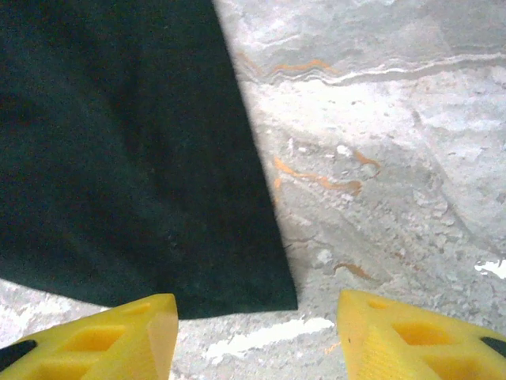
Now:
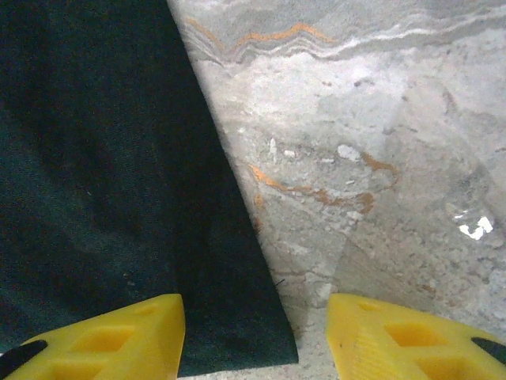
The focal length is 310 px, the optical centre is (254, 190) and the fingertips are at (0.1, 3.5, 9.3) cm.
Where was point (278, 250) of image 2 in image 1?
[289, 222]
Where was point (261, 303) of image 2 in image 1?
[272, 262]
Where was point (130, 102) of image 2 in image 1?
[192, 106]
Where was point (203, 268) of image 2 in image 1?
[231, 232]
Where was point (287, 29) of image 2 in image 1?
[306, 63]
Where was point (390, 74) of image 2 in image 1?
[376, 97]
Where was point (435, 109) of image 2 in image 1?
[406, 123]
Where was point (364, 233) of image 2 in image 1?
[354, 210]
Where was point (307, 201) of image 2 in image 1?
[312, 185]
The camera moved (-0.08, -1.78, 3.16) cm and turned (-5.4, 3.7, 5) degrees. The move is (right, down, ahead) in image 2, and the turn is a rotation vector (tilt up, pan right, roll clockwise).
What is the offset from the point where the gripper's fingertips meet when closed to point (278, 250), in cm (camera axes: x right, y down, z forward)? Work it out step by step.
Match in image 1: (289, 222)
Lens distortion: small
Corrected for the turn = (289, 222) rotated by (5.4, -3.7, -5) degrees = (270, 190)
Parallax in y = 190 - 250 = -60 px
Pixels from centre = 190 - 190 = 0 px
Depth = (focal length × move down - pixels from centre × move ahead) / parallax = (310 × (-1.78) - 0 × 3.16) / (-60) = (-551.8 - 0) / (-60) = -551.8 / (-60) = 9.2 cm
Right of the camera = (x - centre x) × depth / focal length = (278 - 254) × 9.2 / 310 = 0.7 cm
Down from the camera = (y - centre y) × depth / focal length = (250 - 190) × 9.2 / 310 = 1.8 cm
Offset = (right, down, depth) - fingertips = (0.7, 1.8, 9.2) - (0.1, 3.5, 9.3) = (0.6, -1.7, -0.1) cm
Between the fingers? maybe
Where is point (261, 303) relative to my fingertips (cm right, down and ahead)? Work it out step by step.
Match in image 1: (272, 262)
Lens distortion: small
Corrected for the turn = (272, 262) rotated by (5.4, -3.7, -5) degrees = (257, 231)
Parallax in y = 231 - 303 = -72 px
Pixels from centre = 231 - 190 = 41 px
Depth = (focal length × move down - pixels from centre × move ahead) / parallax = (310 × (-1.78) - 41 × 3.16) / (-72) = (-551.8 - 129.56) / (-72) = -681.36 / (-72) = 9.5 cm
Right of the camera = (x - centre x) × depth / focal length = (261 - 254) × 9.5 / 310 = 0.2 cm
Down from the camera = (y - centre y) × depth / focal length = (303 - 190) × 9.5 / 310 = 3.5 cm
Offset = (right, down, depth) - fingertips = (0.2, 3.5, 9.5) - (0.1, 3.5, 9.3) = (0.1, 0.0, 0.2) cm
Between the fingers? yes
